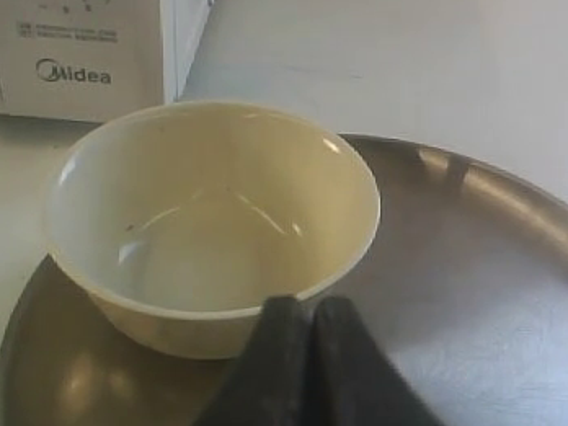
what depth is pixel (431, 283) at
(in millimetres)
About 323 millimetres.
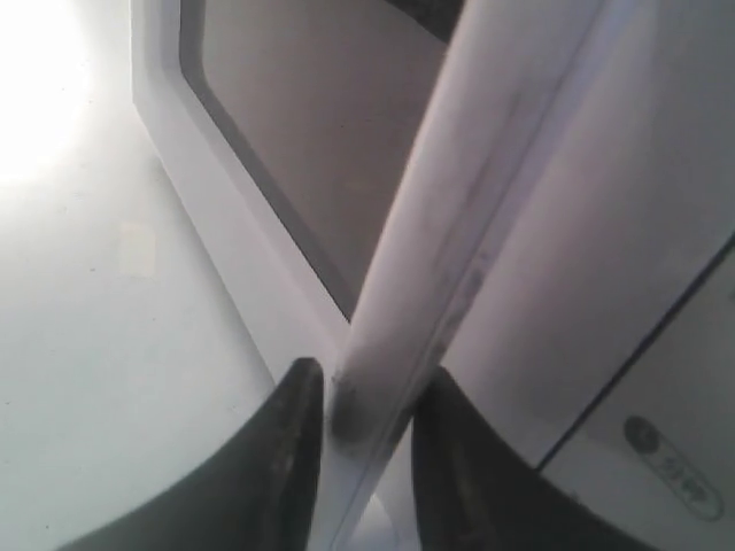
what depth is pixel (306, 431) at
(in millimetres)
About 91 millimetres.
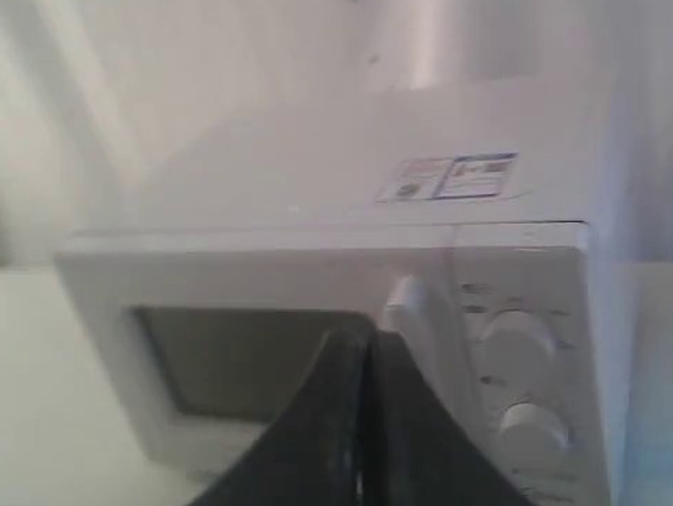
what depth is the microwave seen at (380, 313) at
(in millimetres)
About 462 millimetres.
